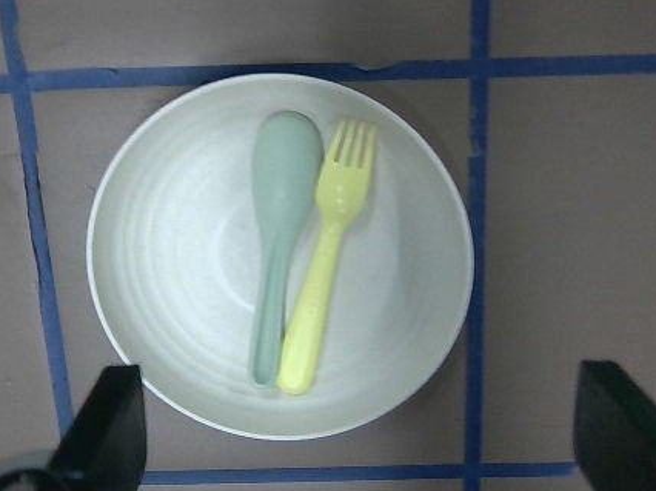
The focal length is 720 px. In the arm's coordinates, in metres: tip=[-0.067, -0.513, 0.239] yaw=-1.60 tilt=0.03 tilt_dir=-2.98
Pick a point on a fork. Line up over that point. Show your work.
Fork: at (341, 191)
Going straight down, the gripper lands at: (335, 182)
Gap right in the picture ≈ 0.003 m
Gap up in the picture ≈ -0.004 m
Picture right, in the arm's axes = (cos(yaw), sin(yaw)) = (cos(-1.60), sin(-1.60)) = (-0.029, -1.000)
Picture up, in the arm's axes = (-sin(yaw), cos(yaw)) = (1.000, -0.029)
Move = gap right × picture right + gap up × picture up = 0.003 × (-0.029, -1.000) + (-0.004) × (1.000, -0.029) = (-0.004, -0.003) m
Target = tip + move = (-0.067, -0.513) + (-0.004, -0.003) = (-0.071, -0.516) m
Distance to move = √((-0.004)² + (-0.003)²) = 0.005 m
Lined up to begin with (within 0.02 m)? 0.005 < 0.02, so yes
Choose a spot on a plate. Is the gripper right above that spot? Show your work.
Plate: at (173, 242)
Going straight down, the gripper lands at: (335, 182)
Gap right in the picture ≈ -0.088 m
Gap up in the picture ≈ -0.035 m
Picture right, in the arm's axes = (cos(yaw), sin(yaw)) = (cos(-1.60), sin(-1.60)) = (-0.029, -1.000)
Picture up, in the arm's axes = (-sin(yaw), cos(yaw)) = (1.000, -0.029)
Move = gap right × picture right + gap up × picture up = -0.088 × (-0.029, -1.000) + (-0.035) × (1.000, -0.029) = (-0.032, 0.089) m
Target = tip + move = (-0.067, -0.513) + (-0.032, 0.089) = (-0.099, -0.424) m
Distance to move = √((-0.032)² + 0.089²) = 0.095 m
Lined up (within 0.02 m)? 0.095 ≥ 0.02, so no
